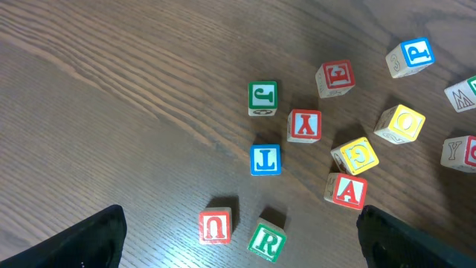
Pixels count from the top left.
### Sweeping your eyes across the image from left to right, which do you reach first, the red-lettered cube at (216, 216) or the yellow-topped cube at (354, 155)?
the red-lettered cube

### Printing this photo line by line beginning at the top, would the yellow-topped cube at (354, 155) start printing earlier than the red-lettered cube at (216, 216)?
yes

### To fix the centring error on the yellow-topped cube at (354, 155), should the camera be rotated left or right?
right

